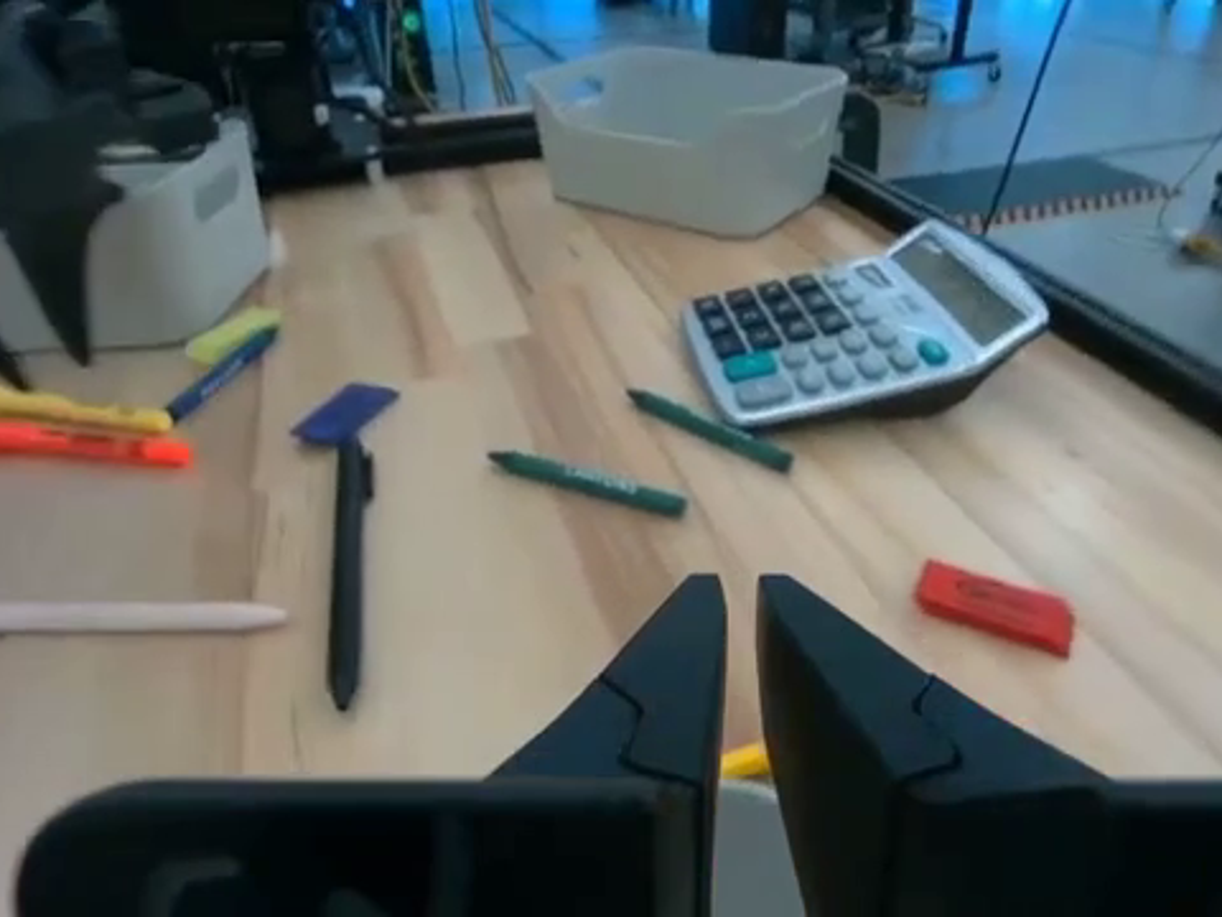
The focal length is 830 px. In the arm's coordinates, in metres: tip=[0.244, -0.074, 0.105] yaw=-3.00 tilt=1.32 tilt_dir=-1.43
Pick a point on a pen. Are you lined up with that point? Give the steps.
Pen: pixel (255, 345)
Going straight down, the gripper lands at: (741, 843)
Offset right in the picture ≈ -0.228 m
Offset up in the picture ≈ 0.302 m
Picture right, in the arm's axes = (cos(yaw), sin(yaw)) = (cos(-3.00), sin(-3.00)) = (-0.990, -0.141)
Picture up, in the arm's axes = (-sin(yaw), cos(yaw)) = (0.141, -0.990)
Move = offset right · picture right + offset up · picture up = -0.228 · (-0.990, -0.141) + 0.302 · (0.141, -0.990) = (0.268, -0.267) m
Target = tip + move = (0.244, -0.074) + (0.268, -0.267) = (0.512, -0.341) m
Length of the move = √(0.268² + (-0.267)²) = 0.378 m
Lined up (within 0.02 m)? 0.378 ≥ 0.02, so no
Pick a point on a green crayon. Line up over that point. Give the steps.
Green crayon: pixel (589, 482)
Going straight down, the gripper lands at: (741, 843)
Offset right in the picture ≈ -0.046 m
Offset up in the picture ≈ 0.184 m
Picture right, in the arm's axes = (cos(yaw), sin(yaw)) = (cos(-3.00), sin(-3.00)) = (-0.990, -0.141)
Picture up, in the arm's axes = (-sin(yaw), cos(yaw)) = (0.141, -0.990)
Move = offset right · picture right + offset up · picture up = -0.046 · (-0.990, -0.141) + 0.184 · (0.141, -0.990) = (0.071, -0.176) m
Target = tip + move = (0.244, -0.074) + (0.071, -0.176) = (0.315, -0.250) m
Length of the move = √(0.071² + (-0.176)²) = 0.190 m
Already lined up (within 0.02 m)? 0.190 ≥ 0.02, so no
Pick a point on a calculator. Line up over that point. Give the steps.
Calculator: pixel (877, 334)
Going straight down, the gripper lands at: (741, 843)
Offset right in the picture ≈ 0.080 m
Offset up in the picture ≈ 0.266 m
Picture right, in the arm's axes = (cos(yaw), sin(yaw)) = (cos(-3.00), sin(-3.00)) = (-0.990, -0.141)
Picture up, in the arm's axes = (-sin(yaw), cos(yaw)) = (0.141, -0.990)
Move = offset right · picture right + offset up · picture up = 0.080 · (-0.990, -0.141) + 0.266 · (0.141, -0.990) = (-0.042, -0.275) m
Target = tip + move = (0.244, -0.074) + (-0.042, -0.275) = (0.202, -0.349) m
Length of the move = √((-0.042)² + (-0.275)²) = 0.278 m
Already lined up (within 0.02 m)? 0.278 ≥ 0.02, so no
